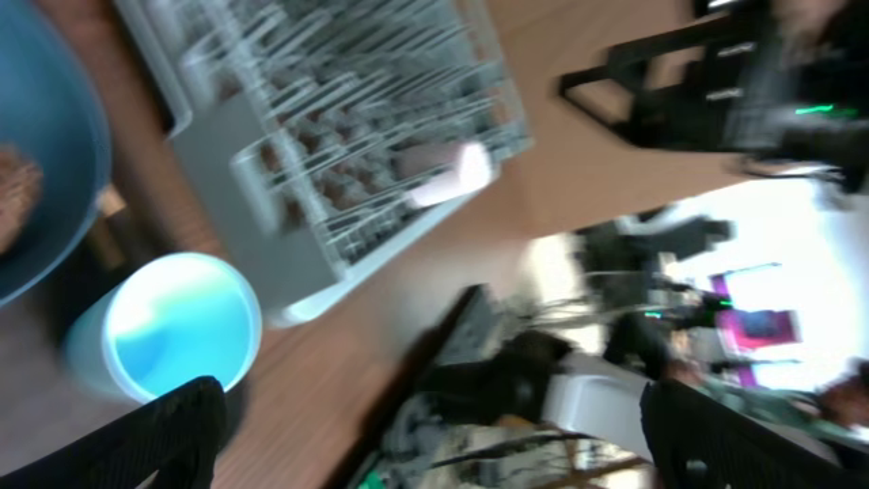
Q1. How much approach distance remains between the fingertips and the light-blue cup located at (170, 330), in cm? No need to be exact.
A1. 16 cm.

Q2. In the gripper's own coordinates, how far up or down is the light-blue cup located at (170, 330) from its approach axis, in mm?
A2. Down by 100 mm.

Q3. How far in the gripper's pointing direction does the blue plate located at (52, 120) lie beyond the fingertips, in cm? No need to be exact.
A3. 18 cm.

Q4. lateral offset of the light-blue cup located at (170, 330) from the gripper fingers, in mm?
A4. Left by 170 mm.

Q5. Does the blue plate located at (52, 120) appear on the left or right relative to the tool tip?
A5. Left.

